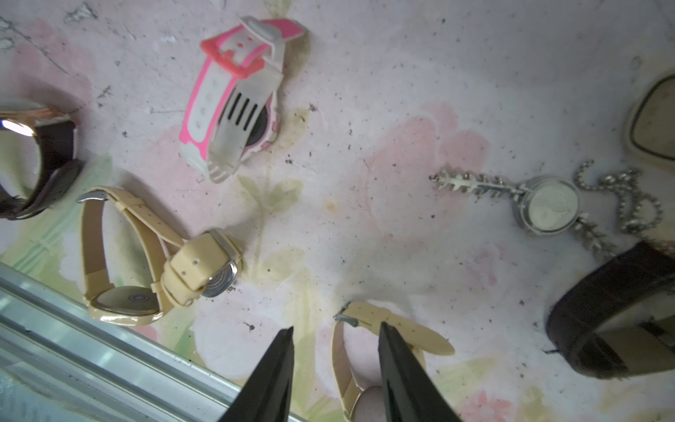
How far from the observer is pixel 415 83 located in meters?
0.11

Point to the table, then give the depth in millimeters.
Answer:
(364, 218), 130 millimeters

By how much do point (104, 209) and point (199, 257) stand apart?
0.12 m

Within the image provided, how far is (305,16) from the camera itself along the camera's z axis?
0.12 meters

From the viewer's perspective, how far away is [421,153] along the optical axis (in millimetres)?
120

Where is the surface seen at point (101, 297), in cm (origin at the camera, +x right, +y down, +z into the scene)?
(-12.7, 4.6, 12.9)

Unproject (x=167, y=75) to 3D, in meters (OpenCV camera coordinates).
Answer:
(-0.091, -0.067, 0.129)

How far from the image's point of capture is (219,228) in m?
0.14

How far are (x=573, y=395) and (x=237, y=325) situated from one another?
0.20m

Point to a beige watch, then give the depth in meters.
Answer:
[424, 338], 0.112 meters

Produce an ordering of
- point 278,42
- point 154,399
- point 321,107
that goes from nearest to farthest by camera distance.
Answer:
point 278,42 < point 321,107 < point 154,399

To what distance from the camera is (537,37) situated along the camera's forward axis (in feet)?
0.34

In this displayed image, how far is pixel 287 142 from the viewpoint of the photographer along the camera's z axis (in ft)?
0.42

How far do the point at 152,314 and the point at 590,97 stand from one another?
23.9 cm

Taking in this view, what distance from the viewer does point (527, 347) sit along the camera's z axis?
13.1cm

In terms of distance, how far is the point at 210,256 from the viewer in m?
0.09

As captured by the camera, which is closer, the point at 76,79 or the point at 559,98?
the point at 559,98

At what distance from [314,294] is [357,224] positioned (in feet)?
0.16

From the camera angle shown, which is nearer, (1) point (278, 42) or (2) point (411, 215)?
(1) point (278, 42)
